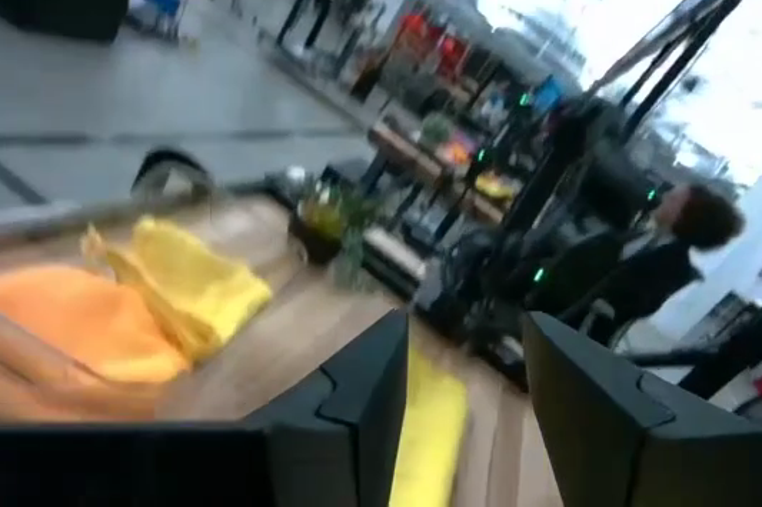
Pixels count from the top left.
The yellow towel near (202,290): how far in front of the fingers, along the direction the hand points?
30.0 cm along the approach axis.
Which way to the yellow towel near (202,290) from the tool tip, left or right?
My answer: left.
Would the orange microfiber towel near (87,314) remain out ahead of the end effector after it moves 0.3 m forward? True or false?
False
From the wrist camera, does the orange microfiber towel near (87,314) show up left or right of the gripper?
Left for the orange microfiber towel near (87,314).
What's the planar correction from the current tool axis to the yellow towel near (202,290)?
The alignment correction needed for the yellow towel near (202,290) in the gripper frame is 22.8 cm to the left and 12.6 cm down.
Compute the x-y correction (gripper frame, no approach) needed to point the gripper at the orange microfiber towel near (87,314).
It's 25.9 cm to the left and 9.9 cm down.
